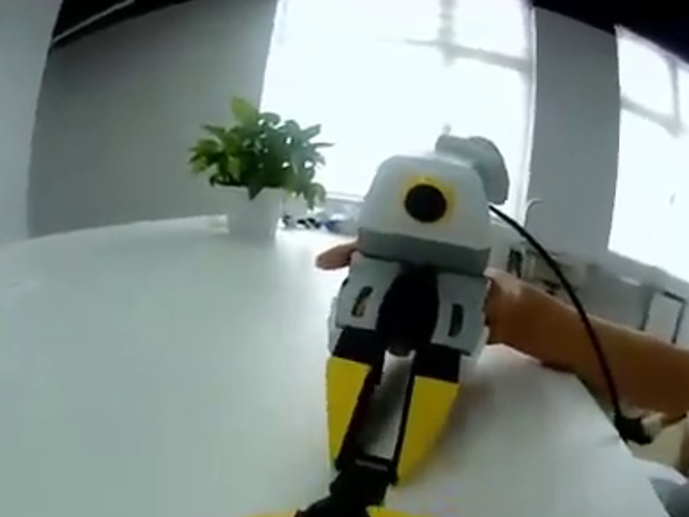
What's the camera depth reading for the point at <340, 256> in meters? Reply in plain English.
The depth is 0.26 meters.
What distance is the point at <471, 95> from the camera at in meters? Reply in plain English.
The depth is 2.24 meters.
Say the depth of the point at <396, 172>. Measure in meters. Reply in plain English.
0.17 meters from the camera.
How far does the point at <419, 238> lie from the point of view of this shot in meters? Reply in plain English.
I'd say 0.17 meters.
Guess how far the point at <530, 154> is from the lens. Measure in meters. Reply in plain English.
Estimated at 2.12 meters.
What's the camera depth reading for the point at <621, 208> in meters? Reply in plain English.
About 2.01 meters.
I'm wondering how far the point at <330, 124> is from the point at <419, 238>. Measure in meters. Reply in plain English.
Looks like 2.44 meters.
how far away is the point at <330, 124> from the camera in this shot
Measure in meters. Reply in plain English.
It's roughly 2.44 meters from the lens.
